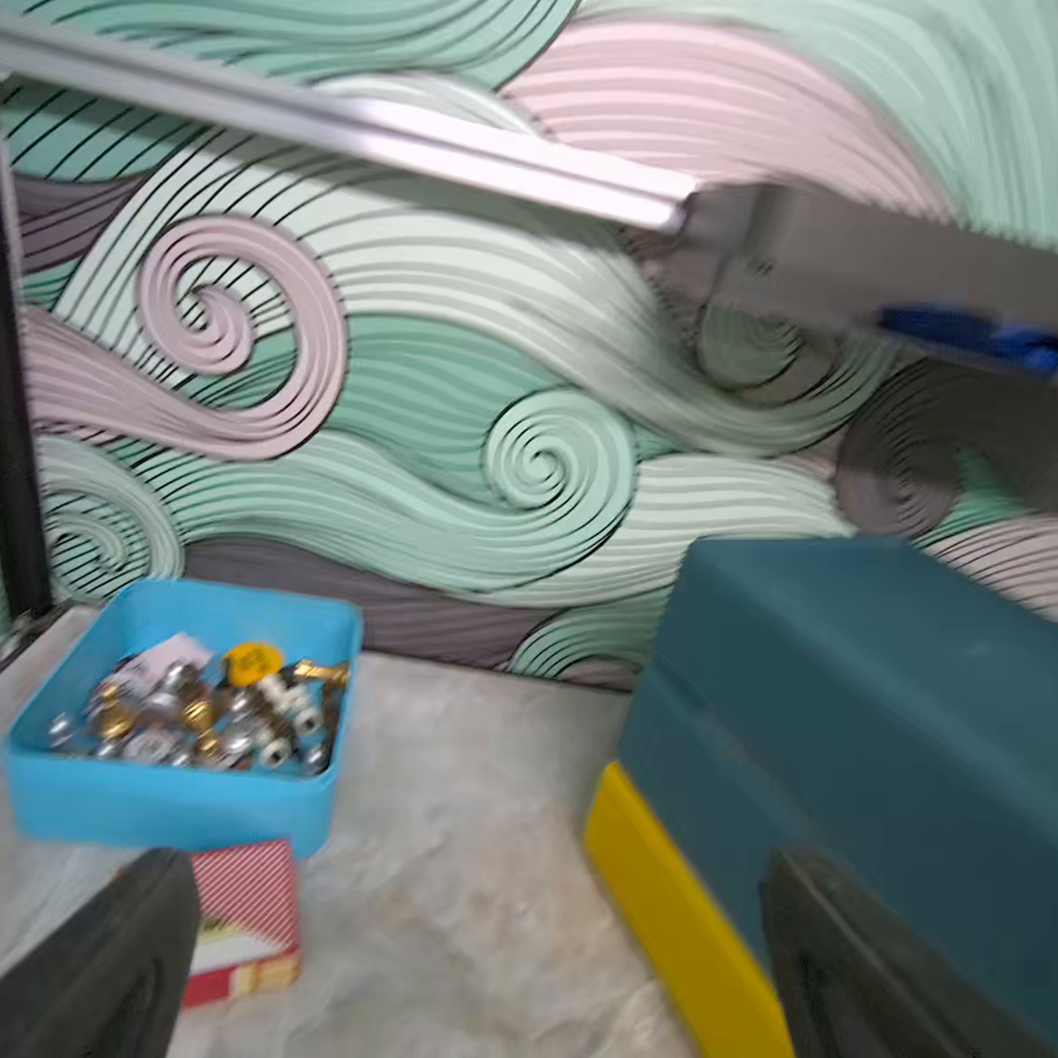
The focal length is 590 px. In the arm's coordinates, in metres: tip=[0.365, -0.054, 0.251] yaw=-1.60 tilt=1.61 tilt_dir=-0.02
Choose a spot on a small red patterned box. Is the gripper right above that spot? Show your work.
Small red patterned box: pixel (247, 906)
Where the gripper would land: below the image
Offset right in the image ~ -0.085 m
Offset up in the image ~ 0.148 m
Image right, in the arm's axes = (cos(yaw), sin(yaw)) = (cos(-1.60), sin(-1.60)) = (-0.029, -1.000)
Image up, in the arm's axes = (-sin(yaw), cos(yaw)) = (1.000, -0.029)
Move = offset right * image right + offset up * image up = -0.085 * (-0.029, -1.000) + 0.148 * (1.000, -0.029) = (0.150, 0.081) m
Goal = tip + move = (0.365, -0.054) + (0.150, 0.081) = (0.515, 0.027) m
Length of the move = sqrt(0.150**2 + 0.081**2) = 0.170 m
Lined up (within 0.02 m)? 0.170 >= 0.02, so no
